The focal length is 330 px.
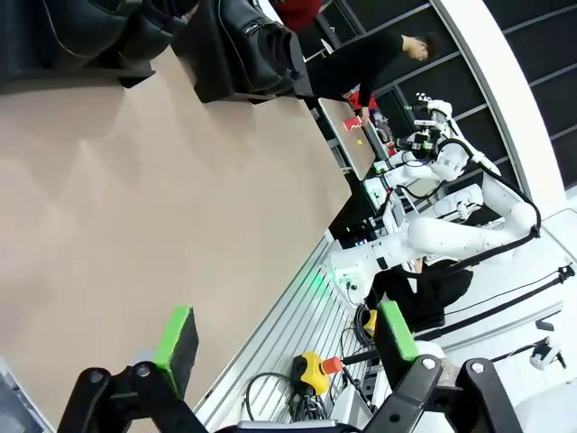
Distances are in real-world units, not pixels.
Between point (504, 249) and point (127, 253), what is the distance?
3.118 feet

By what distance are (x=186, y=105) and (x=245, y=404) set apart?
550 mm

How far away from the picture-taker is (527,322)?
79.4 cm

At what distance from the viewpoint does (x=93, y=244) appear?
0.29 meters

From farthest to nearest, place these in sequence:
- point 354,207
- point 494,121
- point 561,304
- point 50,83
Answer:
point 494,121 → point 354,207 → point 561,304 → point 50,83

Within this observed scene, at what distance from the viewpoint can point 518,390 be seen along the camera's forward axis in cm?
179.6

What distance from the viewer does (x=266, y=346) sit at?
677mm

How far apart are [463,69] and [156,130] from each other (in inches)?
165.71

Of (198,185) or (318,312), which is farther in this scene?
(318,312)

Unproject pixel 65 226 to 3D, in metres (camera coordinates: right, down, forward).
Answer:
(-0.220, 0.005, 0.270)

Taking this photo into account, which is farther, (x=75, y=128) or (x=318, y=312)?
(x=318, y=312)

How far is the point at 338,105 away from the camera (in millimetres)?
2497

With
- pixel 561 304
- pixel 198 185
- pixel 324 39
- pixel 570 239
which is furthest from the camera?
pixel 324 39

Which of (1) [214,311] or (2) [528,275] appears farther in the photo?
(2) [528,275]

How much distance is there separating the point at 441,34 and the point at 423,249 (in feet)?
12.20

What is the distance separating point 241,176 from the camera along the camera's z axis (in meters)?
0.59

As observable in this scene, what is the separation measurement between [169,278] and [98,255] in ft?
0.31

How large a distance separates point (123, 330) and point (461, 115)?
4.35 metres

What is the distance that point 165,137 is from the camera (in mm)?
452

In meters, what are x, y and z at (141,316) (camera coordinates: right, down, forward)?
(-0.154, 0.100, 0.311)

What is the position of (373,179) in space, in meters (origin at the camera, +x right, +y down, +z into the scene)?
(0.567, -0.275, 2.107)

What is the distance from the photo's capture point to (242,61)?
54.9cm

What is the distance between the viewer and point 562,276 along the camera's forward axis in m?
0.57
